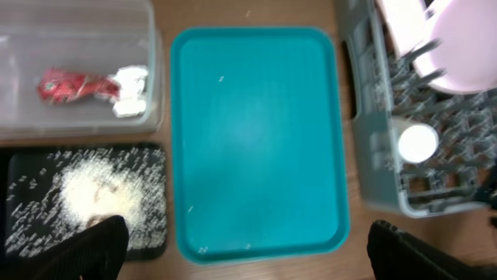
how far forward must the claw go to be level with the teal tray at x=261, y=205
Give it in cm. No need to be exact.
28
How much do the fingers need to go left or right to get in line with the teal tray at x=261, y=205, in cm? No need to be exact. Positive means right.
2
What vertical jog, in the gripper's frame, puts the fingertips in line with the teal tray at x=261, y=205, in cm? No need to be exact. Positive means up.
-23
